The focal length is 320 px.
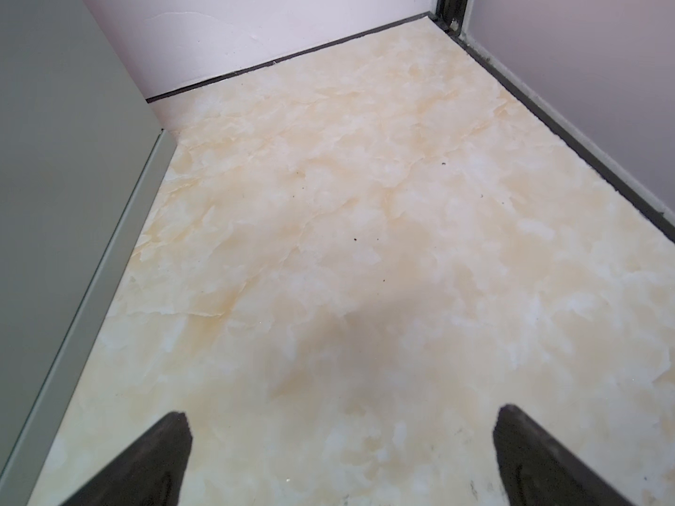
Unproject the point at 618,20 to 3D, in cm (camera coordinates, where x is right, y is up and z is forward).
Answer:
(24.7, 19.1, 26.8)

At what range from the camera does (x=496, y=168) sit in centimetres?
26.8

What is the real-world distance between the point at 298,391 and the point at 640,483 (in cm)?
18.5

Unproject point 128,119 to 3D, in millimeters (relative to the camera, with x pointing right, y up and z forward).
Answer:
(-171, 103, 259)

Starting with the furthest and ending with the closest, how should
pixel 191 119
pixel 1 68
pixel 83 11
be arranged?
pixel 191 119 > pixel 83 11 > pixel 1 68

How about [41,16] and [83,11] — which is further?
[83,11]

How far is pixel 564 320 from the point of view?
8.00 inches

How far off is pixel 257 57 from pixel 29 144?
0.29 metres

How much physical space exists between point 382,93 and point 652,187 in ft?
0.88

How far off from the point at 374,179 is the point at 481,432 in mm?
188

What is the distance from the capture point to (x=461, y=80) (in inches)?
12.90

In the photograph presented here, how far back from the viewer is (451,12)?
424mm

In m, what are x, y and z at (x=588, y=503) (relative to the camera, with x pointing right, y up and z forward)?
(0.049, -0.045, 0.062)

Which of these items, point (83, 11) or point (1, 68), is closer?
point (1, 68)

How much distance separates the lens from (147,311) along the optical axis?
234 mm

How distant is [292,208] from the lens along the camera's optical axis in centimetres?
26.7

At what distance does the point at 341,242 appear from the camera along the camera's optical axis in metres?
0.25

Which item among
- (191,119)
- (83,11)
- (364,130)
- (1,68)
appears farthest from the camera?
(191,119)

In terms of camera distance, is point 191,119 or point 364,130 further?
point 191,119

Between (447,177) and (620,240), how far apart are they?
0.425 ft

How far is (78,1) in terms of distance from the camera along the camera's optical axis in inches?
8.40

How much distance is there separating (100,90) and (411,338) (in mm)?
279

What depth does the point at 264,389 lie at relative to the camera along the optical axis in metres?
0.20
